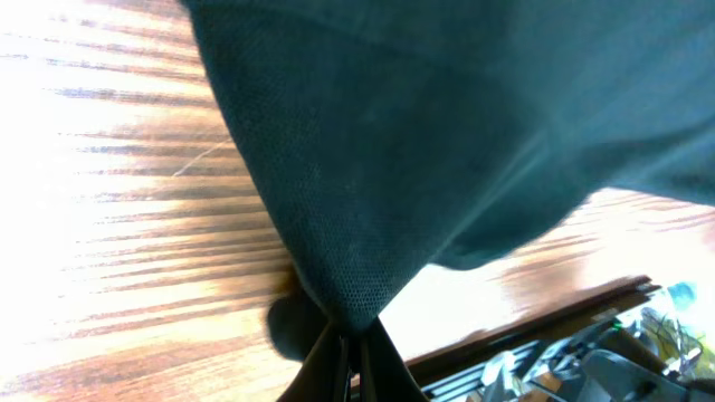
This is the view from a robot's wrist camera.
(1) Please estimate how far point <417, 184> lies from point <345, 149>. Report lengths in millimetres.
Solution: Around 34 millimetres
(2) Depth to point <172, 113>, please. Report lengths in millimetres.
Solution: Around 103 millimetres
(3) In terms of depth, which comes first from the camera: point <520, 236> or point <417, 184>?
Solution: Point <417, 184>
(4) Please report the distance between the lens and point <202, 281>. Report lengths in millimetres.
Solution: Around 144 millimetres
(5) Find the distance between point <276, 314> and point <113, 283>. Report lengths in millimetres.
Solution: Around 72 millimetres
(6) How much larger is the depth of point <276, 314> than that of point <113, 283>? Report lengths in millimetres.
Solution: Around 49 millimetres
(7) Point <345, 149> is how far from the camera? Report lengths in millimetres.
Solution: Around 124 millimetres
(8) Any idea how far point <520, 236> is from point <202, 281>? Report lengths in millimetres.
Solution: Around 187 millimetres
